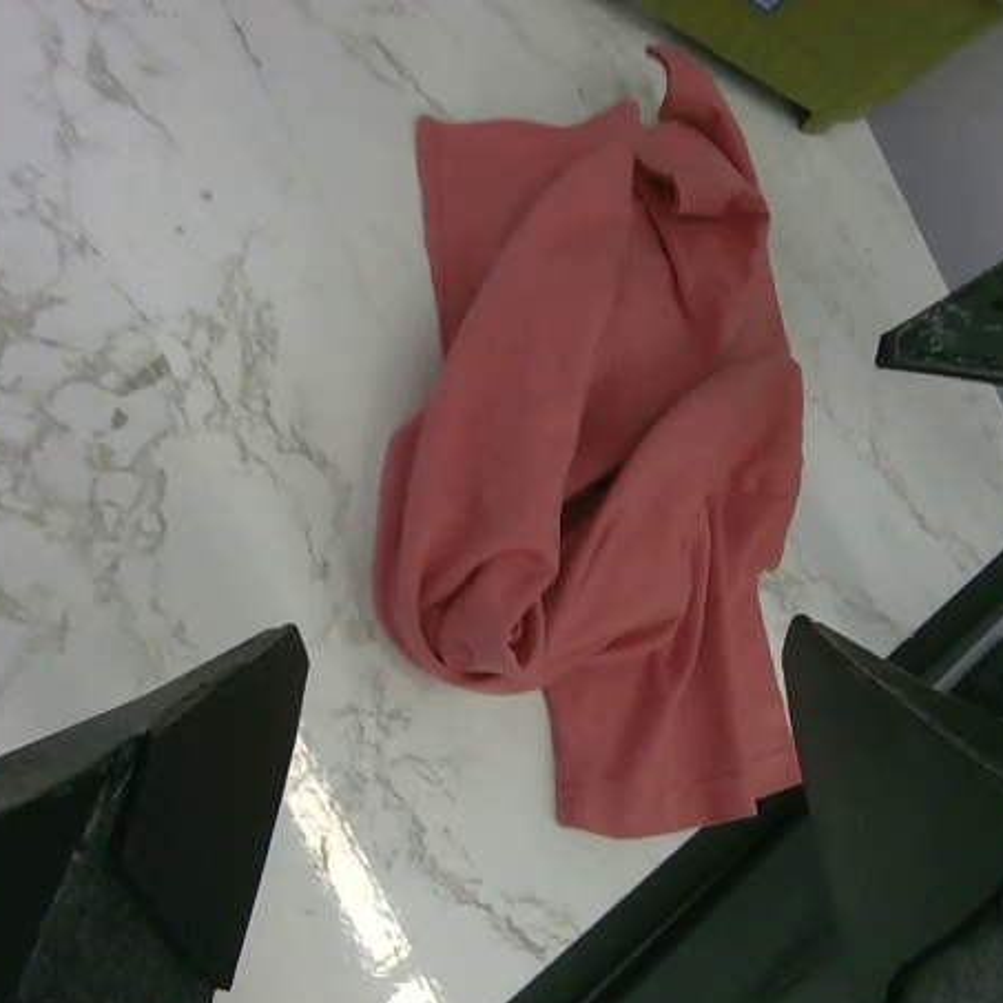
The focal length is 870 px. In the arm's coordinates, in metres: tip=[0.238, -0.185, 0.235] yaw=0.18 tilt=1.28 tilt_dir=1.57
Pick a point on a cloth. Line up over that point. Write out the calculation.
Cloth: pixel (592, 481)
Where the gripper would land: (239, 755)
Offset right in the image ≈ 0.139 m
Offset up in the image ≈ 0.129 m
Image right, in the arm's axes = (cos(yaw), sin(yaw)) = (cos(0.18), sin(0.18)) = (0.984, 0.179)
Image up, in the arm's axes = (-sin(yaw), cos(yaw)) = (-0.179, 0.984)
Move = offset right × image right + offset up × image up = 0.139 × (0.984, 0.179) + 0.129 × (-0.179, 0.984) = (0.114, 0.152) m
New position = tip + move = (0.238, -0.185) + (0.114, 0.152) = (0.352, -0.033) m
Distance to move = √(0.114² + 0.152²) = 0.190 m
Lined up to begin with (within 0.02 m)? 0.190 ≥ 0.02, so no
